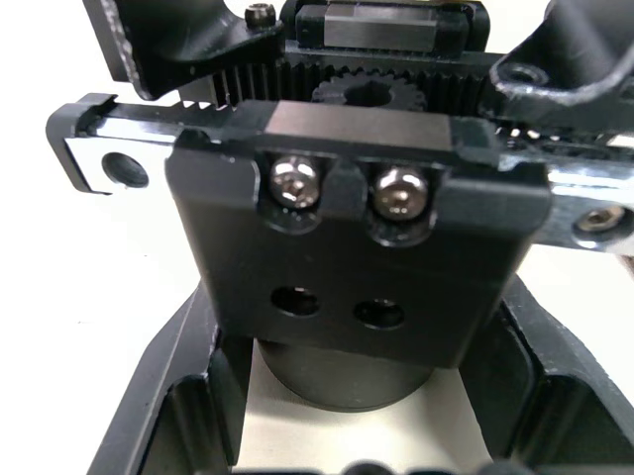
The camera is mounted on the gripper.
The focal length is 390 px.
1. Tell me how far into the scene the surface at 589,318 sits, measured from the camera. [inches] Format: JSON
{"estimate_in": 3.9}
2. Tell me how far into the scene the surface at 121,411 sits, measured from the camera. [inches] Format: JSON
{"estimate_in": 2.2}
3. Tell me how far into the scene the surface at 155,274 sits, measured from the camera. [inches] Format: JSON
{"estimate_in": 4.3}
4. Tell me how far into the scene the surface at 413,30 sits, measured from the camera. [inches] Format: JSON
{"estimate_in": 2.4}
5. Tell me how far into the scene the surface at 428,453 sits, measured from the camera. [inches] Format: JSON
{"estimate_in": 3.1}
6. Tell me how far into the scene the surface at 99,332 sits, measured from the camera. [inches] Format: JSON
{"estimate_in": 3.8}
